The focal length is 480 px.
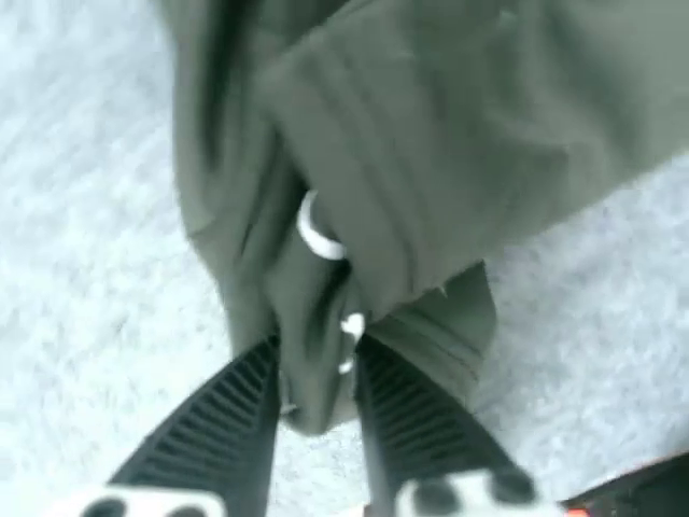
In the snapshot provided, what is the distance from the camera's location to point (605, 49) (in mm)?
127

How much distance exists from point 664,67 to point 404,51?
70mm

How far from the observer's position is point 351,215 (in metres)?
0.119

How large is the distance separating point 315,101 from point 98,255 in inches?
4.46

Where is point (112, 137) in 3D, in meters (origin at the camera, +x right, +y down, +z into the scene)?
(-0.077, -0.041, 0.163)

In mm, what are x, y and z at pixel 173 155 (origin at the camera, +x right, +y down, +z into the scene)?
(-57, -35, 163)

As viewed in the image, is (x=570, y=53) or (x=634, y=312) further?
(x=634, y=312)

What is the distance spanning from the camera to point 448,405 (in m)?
0.100

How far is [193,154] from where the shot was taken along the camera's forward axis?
14.2cm

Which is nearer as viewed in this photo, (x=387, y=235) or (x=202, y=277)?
(x=387, y=235)

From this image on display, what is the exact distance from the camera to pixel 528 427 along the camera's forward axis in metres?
0.231

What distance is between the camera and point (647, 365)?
21.9 cm

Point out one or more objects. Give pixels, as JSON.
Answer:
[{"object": "white ring", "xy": [318, 231]}]

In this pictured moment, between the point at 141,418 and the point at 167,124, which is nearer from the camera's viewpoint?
the point at 167,124

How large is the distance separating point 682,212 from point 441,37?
4.99 inches

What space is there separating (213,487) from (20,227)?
144 millimetres

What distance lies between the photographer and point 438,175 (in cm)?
12.1

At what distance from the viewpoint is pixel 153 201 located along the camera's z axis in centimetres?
17.4
